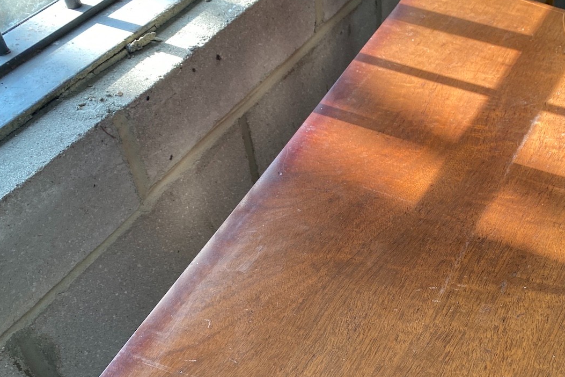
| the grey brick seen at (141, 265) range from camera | 909 millimeters |
